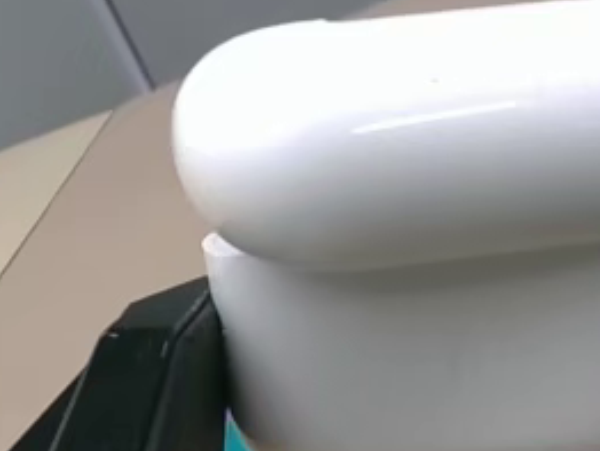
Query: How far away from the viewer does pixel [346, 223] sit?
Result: 72 mm.
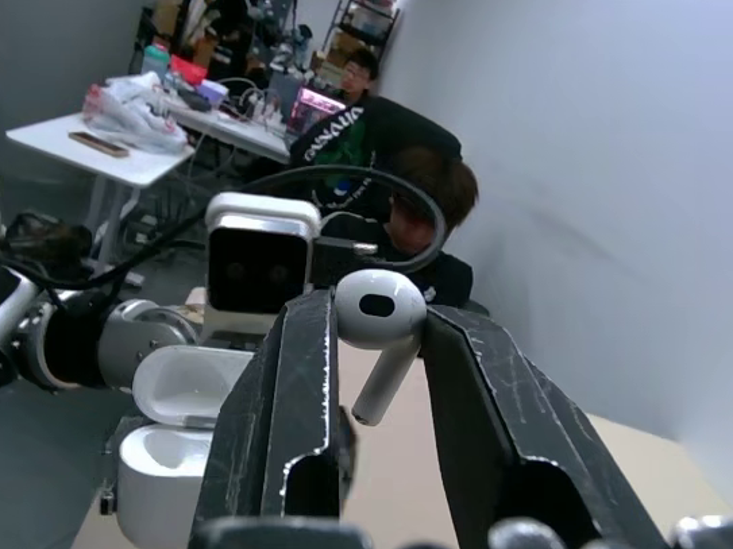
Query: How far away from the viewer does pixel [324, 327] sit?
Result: 81 mm.
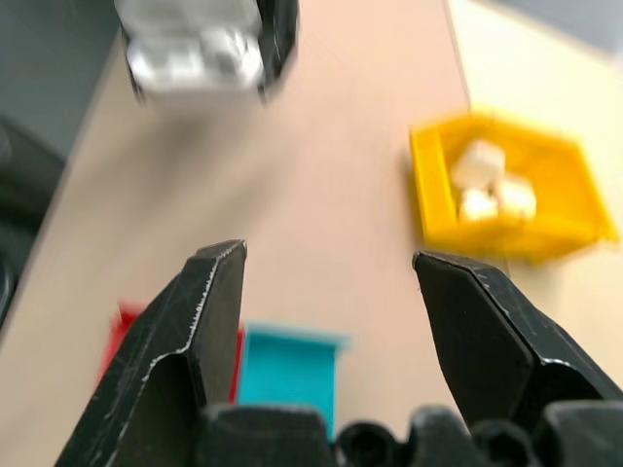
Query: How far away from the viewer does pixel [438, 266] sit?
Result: 89 mm.
